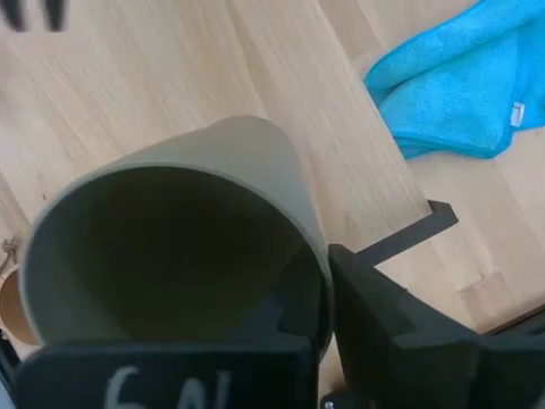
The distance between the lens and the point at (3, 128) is 16.6 inches.
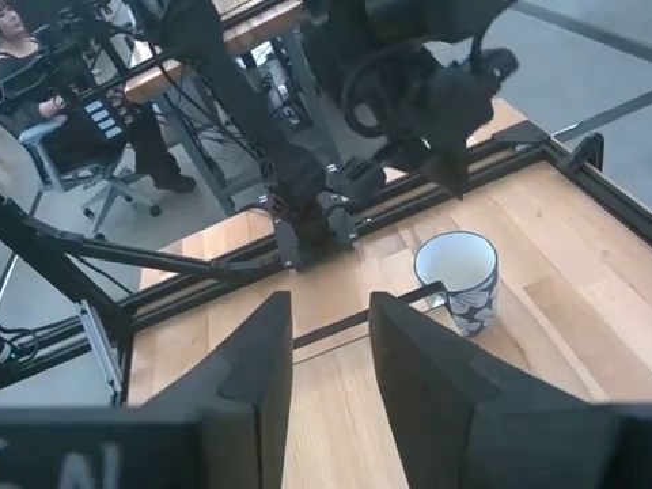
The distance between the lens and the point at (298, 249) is 27.5 inches.
